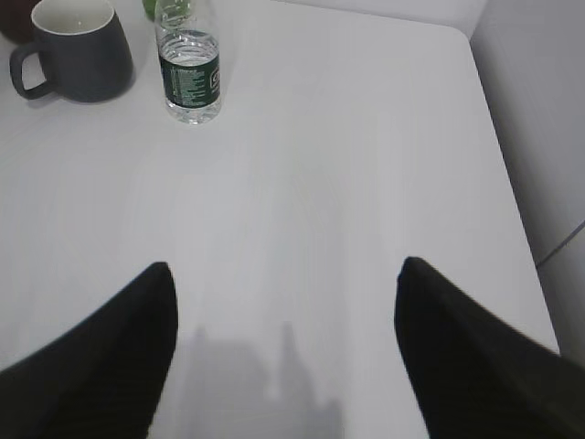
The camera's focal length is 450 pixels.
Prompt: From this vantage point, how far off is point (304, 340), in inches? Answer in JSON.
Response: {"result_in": 13.6}

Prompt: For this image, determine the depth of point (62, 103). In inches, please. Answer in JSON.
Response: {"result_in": 18.2}

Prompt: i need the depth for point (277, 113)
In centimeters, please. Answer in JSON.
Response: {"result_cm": 50.4}

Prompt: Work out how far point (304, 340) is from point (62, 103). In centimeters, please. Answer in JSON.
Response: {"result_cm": 34.2}

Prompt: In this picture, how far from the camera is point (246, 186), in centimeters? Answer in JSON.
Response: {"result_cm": 43.4}

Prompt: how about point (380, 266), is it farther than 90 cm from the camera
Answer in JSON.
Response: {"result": false}

